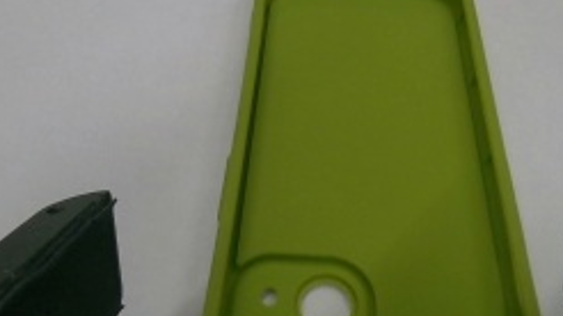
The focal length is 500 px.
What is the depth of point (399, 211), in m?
0.140
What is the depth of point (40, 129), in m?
0.156
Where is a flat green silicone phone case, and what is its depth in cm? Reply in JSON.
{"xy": [374, 191], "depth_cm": 14.4}
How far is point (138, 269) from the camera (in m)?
0.132
